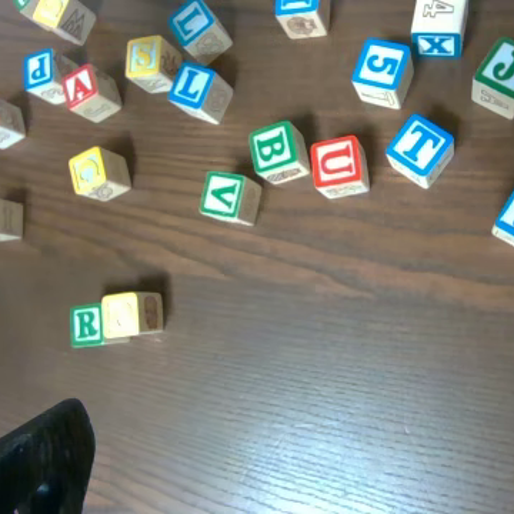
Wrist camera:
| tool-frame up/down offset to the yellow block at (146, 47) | Up 69mm. |
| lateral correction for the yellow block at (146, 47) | Left. |
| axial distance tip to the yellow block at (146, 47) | 305mm. |
